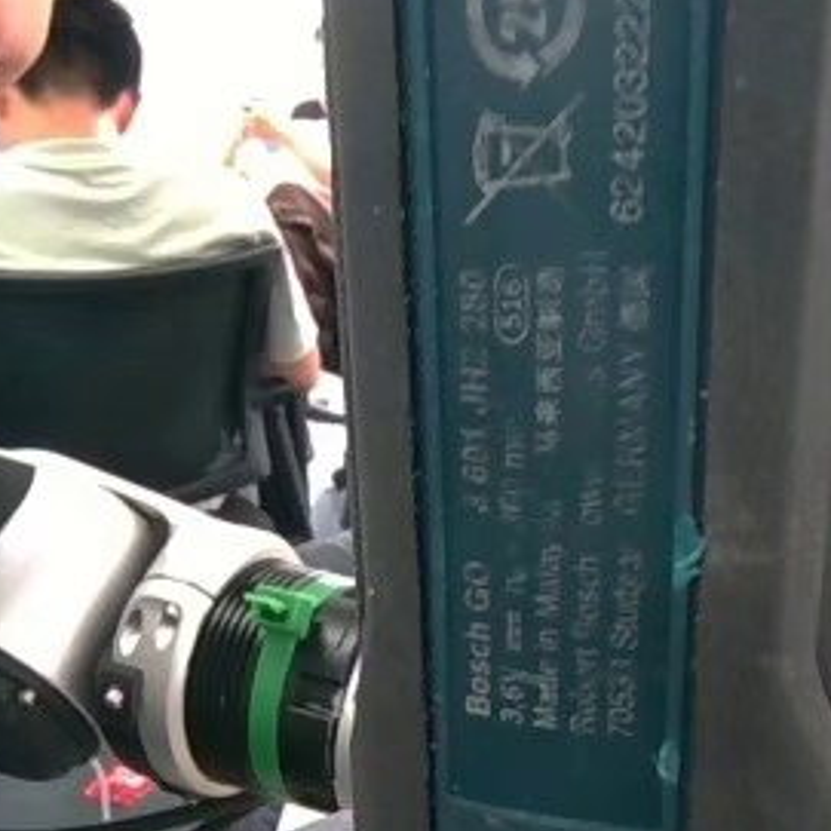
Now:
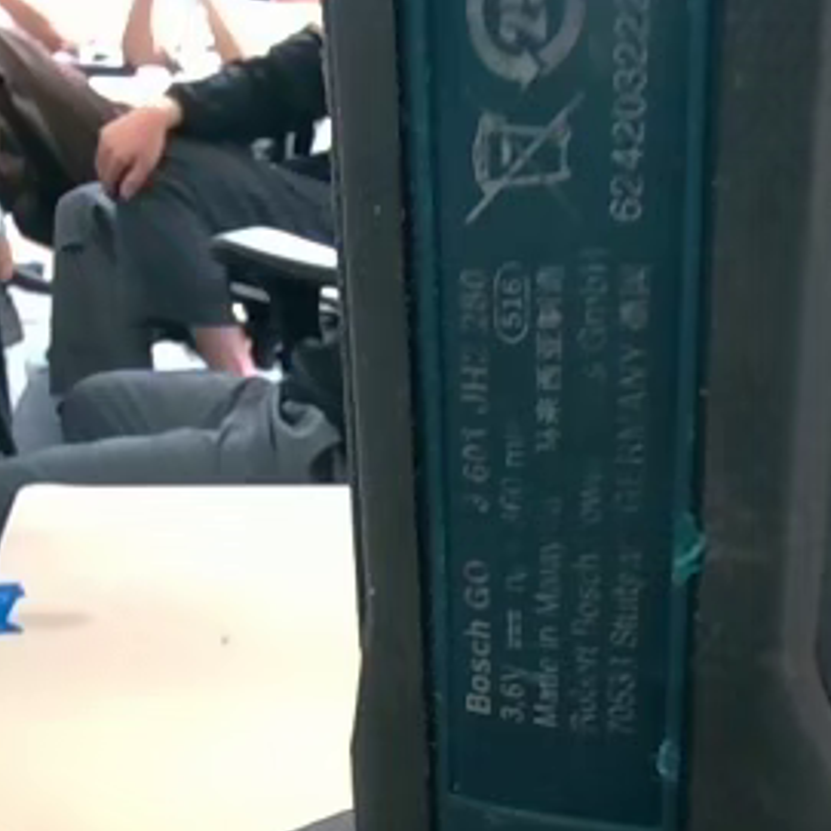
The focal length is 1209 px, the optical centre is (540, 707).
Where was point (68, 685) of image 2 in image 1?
hidden
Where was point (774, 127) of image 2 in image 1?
on the gripper
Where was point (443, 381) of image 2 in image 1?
on the gripper
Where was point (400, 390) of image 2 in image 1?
on the gripper
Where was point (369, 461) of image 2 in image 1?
on the gripper
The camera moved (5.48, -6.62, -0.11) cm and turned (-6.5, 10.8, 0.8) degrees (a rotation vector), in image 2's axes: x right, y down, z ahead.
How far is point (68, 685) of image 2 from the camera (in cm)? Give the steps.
In image 1: hidden, so can't triangulate
Depth ≈ 46.0 cm
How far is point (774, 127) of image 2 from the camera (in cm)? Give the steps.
In image 1: it moves with the camera, so can't triangulate
Depth ≈ 5.5 cm
